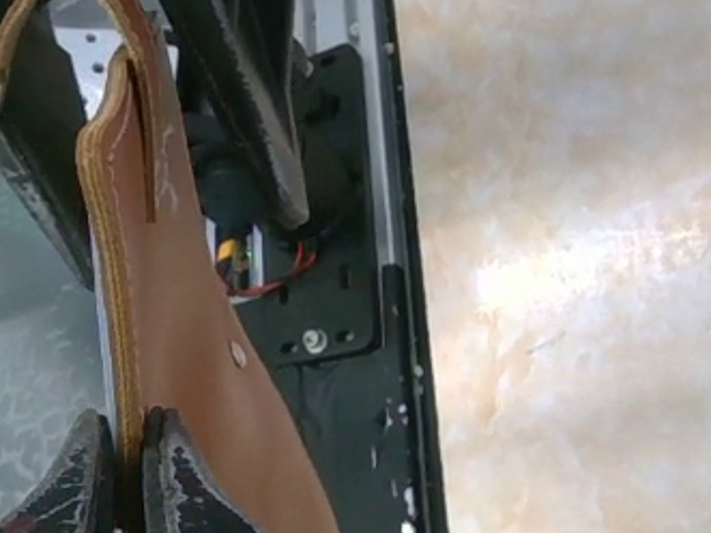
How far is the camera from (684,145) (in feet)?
1.58

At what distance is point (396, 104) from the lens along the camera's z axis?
1.914ft

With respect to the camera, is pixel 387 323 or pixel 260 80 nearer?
pixel 260 80

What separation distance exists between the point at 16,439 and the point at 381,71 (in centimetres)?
34.9

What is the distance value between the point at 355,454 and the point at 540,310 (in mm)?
120

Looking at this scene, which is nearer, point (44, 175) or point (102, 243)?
point (102, 243)

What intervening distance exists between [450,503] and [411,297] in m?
0.12

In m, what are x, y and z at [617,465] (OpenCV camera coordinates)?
(0.114, 0.089, 0.445)

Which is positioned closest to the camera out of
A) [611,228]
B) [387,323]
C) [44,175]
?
[44,175]

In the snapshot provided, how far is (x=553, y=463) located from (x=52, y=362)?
13.69 inches

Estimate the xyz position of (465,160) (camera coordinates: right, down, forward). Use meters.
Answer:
(0.056, -0.058, 0.535)

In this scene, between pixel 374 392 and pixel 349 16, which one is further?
pixel 349 16

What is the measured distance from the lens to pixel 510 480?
0.46m

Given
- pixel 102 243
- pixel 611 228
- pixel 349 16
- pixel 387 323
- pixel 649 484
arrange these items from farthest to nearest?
pixel 349 16
pixel 387 323
pixel 611 228
pixel 649 484
pixel 102 243

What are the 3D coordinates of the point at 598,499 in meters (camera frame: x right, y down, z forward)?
(0.106, 0.105, 0.443)

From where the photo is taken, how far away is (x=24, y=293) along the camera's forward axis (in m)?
0.67

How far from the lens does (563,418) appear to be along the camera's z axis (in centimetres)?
46.3

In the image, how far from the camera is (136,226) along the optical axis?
13.8cm

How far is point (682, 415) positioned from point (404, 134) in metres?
0.23

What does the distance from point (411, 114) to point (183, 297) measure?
0.42 metres

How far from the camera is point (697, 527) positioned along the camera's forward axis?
0.42 metres

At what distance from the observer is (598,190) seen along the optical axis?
0.49m

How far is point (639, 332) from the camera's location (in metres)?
0.46
